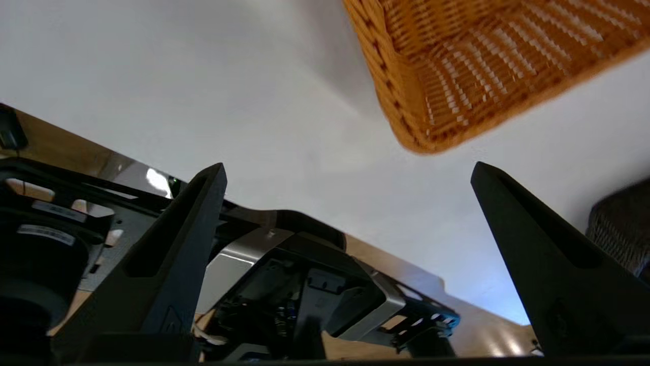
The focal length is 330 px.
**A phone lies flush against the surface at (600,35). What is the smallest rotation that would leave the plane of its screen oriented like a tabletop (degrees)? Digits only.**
72

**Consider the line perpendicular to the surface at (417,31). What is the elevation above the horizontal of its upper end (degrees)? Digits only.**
80

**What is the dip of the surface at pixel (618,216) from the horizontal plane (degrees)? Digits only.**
86

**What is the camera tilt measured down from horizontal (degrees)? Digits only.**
48

